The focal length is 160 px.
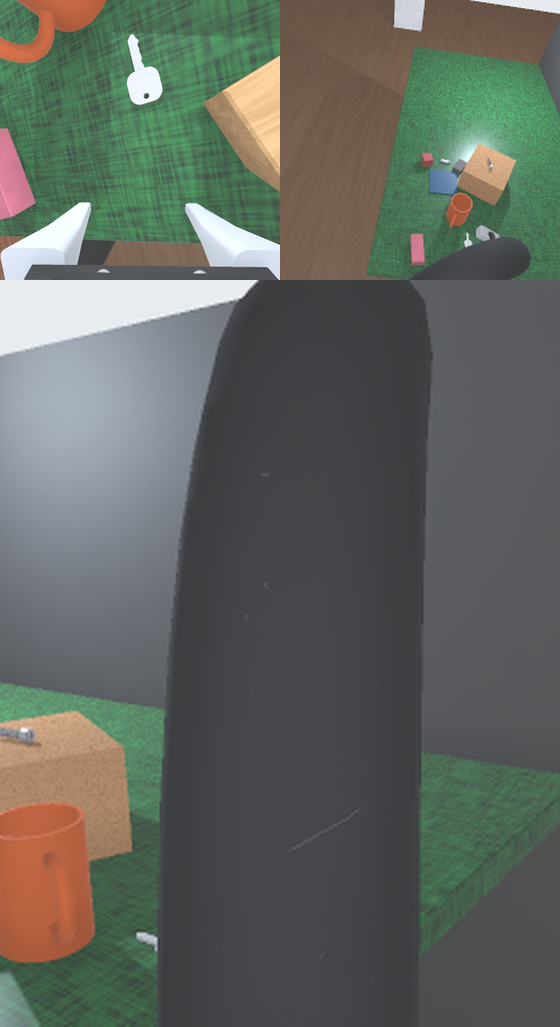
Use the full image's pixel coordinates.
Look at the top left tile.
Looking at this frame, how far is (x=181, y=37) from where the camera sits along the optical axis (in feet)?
0.339

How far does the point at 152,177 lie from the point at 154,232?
45 millimetres

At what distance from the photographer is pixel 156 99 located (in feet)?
0.356

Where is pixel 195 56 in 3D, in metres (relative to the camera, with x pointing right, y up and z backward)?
(0.034, 0.052, -0.103)

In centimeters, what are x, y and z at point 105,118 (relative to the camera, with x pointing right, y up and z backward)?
(-2.7, 1.7, -12.2)

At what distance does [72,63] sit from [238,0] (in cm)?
11.5

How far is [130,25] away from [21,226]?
0.724 ft

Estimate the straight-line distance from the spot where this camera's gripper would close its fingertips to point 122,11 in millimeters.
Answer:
137

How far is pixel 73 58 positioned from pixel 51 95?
0.037 meters

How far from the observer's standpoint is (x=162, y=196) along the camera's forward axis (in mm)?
120

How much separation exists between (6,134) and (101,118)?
0.348ft

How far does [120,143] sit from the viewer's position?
12.2 centimetres

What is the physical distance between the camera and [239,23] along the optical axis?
0.096 metres

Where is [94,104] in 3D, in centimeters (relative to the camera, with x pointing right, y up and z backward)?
(-3.7, 2.9, -12.2)

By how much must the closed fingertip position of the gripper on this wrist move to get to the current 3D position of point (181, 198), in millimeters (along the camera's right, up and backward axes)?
(31, 4, -8)

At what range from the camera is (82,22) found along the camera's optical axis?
111mm

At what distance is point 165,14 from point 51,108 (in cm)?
11.3

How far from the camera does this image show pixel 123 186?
0.413 ft

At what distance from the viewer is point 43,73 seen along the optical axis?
0.426 ft

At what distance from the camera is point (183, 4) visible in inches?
3.97
